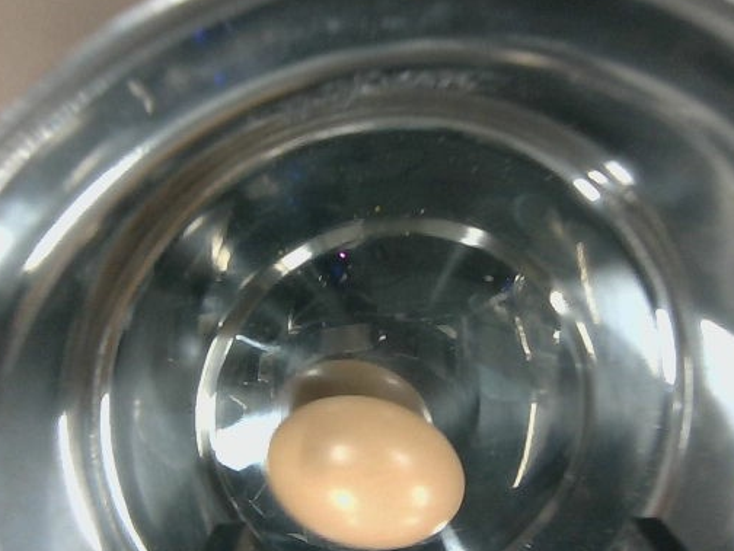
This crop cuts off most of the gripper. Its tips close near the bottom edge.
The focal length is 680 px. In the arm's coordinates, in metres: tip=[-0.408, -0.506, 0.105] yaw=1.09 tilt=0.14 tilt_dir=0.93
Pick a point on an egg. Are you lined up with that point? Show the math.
Egg: at (363, 473)
Where the gripper would land: (410, 490)
Offset right in the image: about -0.014 m
Offset up in the image: about 0.006 m
Image right, in the arm's axes = (cos(yaw), sin(yaw)) = (cos(1.09), sin(1.09)) = (0.462, 0.887)
Image up, in the arm's axes = (-sin(yaw), cos(yaw)) = (-0.887, 0.462)
Move = offset right * image right + offset up * image up = -0.014 * (0.462, 0.887) + 0.006 * (-0.887, 0.462) = (-0.012, -0.010) m
New position = tip + move = (-0.408, -0.506) + (-0.012, -0.010) = (-0.420, -0.516) m
Distance to move = sqrt((-0.012)^2 + (-0.010)^2) = 0.016 m
Lined up (within 0.02 m)? 0.016 < 0.02, so yes
